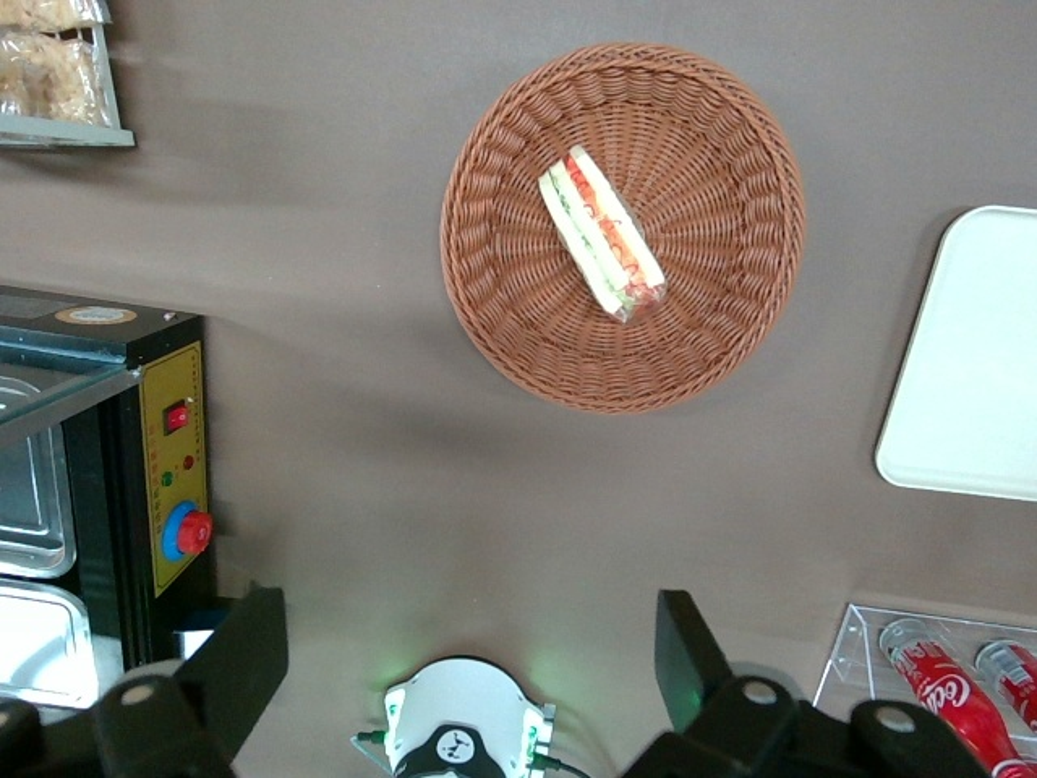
the basket measured width: 290 mm
breadth of the sandwich: 51 mm
the tray at pixel x=972, y=355 / the basket at pixel x=728, y=180 distance: 285 mm
the sandwich vs the tray farther: The tray
